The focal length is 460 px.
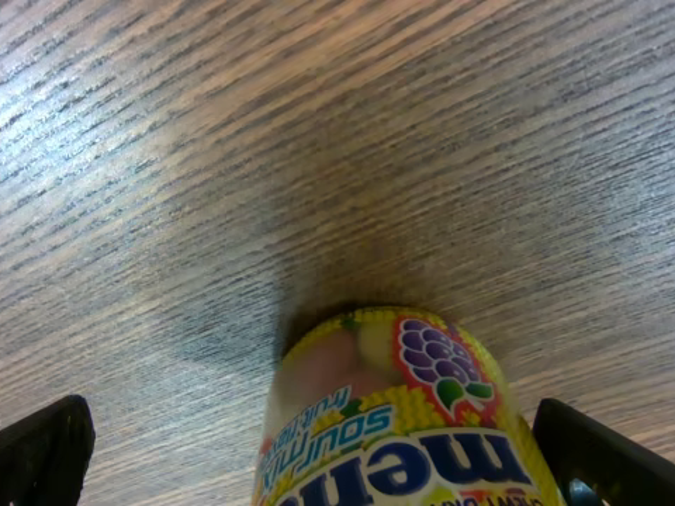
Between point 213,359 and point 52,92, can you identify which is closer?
point 52,92

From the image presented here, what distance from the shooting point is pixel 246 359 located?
0.116 meters

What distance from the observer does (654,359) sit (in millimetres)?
117

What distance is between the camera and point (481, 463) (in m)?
0.071

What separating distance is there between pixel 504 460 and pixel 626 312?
0.059 metres

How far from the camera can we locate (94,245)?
0.100 m

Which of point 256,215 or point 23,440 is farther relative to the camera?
point 256,215

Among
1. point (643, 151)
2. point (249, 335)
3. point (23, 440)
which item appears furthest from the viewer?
point (249, 335)

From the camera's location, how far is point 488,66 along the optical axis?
3.32 inches

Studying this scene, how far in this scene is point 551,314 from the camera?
4.34 inches

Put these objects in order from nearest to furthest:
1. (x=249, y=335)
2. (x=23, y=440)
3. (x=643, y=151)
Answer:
1. (x=23, y=440)
2. (x=643, y=151)
3. (x=249, y=335)

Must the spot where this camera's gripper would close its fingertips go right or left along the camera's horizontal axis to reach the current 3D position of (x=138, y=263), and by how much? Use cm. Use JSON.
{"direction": "left", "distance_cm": 4.0}

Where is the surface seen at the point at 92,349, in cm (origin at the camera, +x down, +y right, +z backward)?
(2.5, -6.3, -11.4)

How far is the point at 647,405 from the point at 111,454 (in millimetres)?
151

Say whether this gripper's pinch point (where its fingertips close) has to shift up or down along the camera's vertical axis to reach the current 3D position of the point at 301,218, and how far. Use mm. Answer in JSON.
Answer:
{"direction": "up", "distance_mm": 42}

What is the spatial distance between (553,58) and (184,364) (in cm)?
10.7

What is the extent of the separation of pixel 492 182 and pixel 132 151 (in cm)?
7.4

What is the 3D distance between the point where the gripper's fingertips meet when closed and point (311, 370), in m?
0.010

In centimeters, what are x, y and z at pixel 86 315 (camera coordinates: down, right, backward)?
(1.5, -6.2, -10.9)

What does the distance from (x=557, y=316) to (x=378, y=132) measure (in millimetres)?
62

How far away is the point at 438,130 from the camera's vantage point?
0.293 feet

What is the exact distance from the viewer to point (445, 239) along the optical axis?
3.95 inches

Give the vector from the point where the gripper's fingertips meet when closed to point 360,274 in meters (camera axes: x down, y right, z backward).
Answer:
(-0.030, 0.011, -0.009)

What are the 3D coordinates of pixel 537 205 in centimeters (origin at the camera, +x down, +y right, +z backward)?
(-1.0, 4.2, -9.7)

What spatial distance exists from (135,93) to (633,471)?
104 millimetres

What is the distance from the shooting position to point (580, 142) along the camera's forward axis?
0.091m
